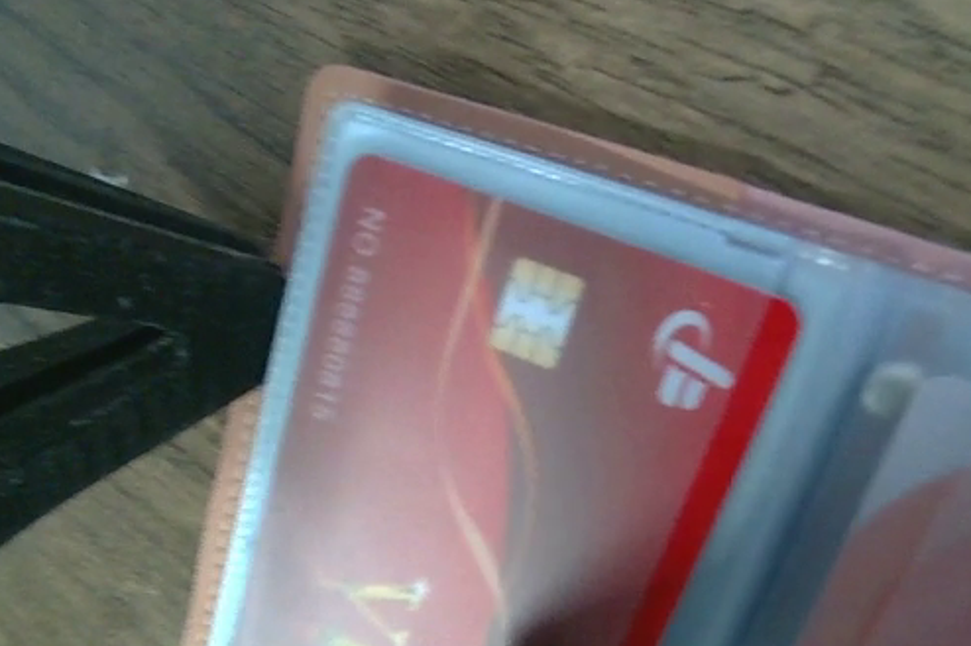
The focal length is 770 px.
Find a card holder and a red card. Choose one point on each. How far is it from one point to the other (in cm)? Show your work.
Card holder: at (913, 411), depth ≈ 7.6 cm
Red card: at (533, 395), depth ≈ 8.9 cm
Gap in the image plane ≈ 3.8 cm
Depth gap = 8.9 - 7.6 = 1.3 cm
Total distance = sqrt(gap in the image plane^2 + depth gap^2) = sqrt(3.8^2 + 1.3^2) = 4.0 cm
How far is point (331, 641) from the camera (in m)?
0.104
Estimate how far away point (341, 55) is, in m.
0.105
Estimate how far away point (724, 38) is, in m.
0.086
